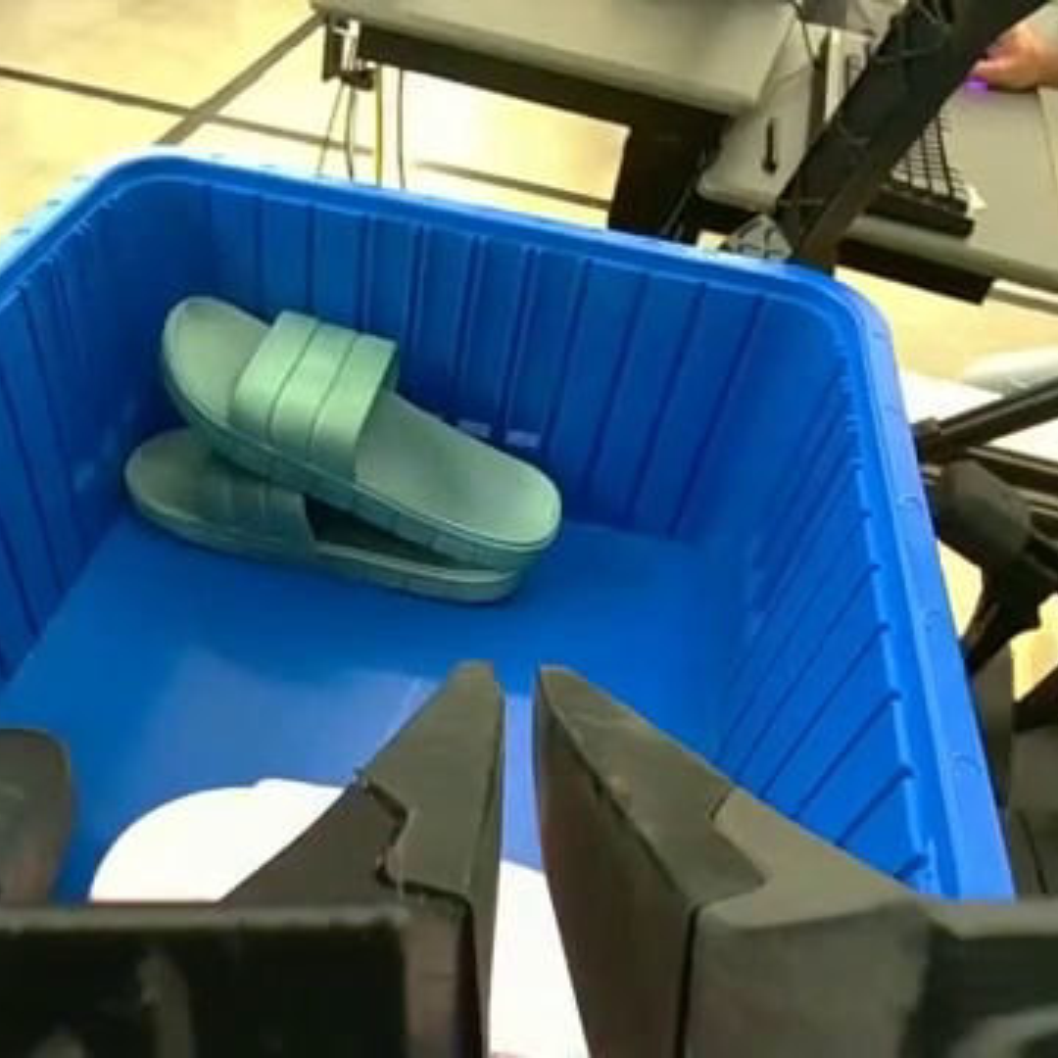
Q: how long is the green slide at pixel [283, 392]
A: 0.251 m.
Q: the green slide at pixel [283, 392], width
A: 0.092 m.
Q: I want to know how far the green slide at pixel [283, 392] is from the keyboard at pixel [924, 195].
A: 0.674 m.
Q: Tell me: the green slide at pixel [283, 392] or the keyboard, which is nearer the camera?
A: The green slide.
